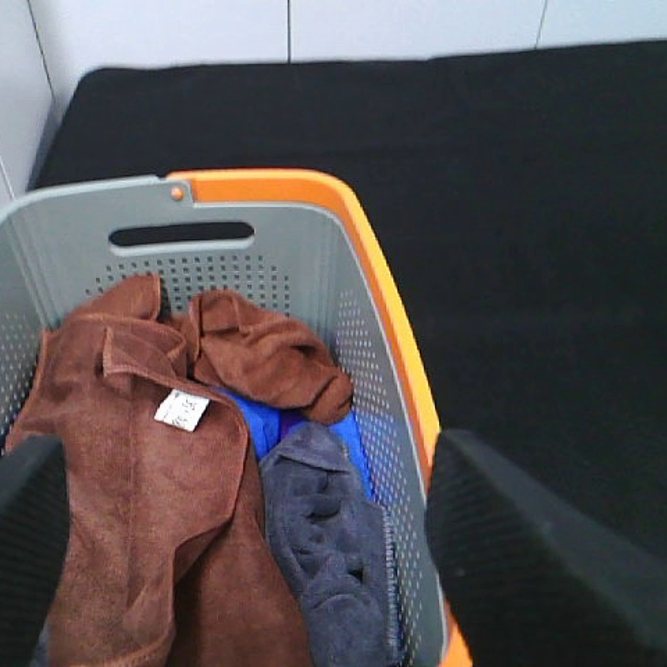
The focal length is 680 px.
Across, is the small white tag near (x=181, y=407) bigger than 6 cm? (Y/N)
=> N.
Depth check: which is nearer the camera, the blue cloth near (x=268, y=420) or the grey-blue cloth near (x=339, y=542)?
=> The grey-blue cloth is nearer the lens.
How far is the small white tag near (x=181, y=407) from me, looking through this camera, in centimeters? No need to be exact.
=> It's about 45 cm away.
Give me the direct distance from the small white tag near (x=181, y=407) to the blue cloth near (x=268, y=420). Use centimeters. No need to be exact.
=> Close to 9 cm.
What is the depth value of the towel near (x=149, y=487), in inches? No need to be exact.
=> The camera is 16 in from the towel near (x=149, y=487).
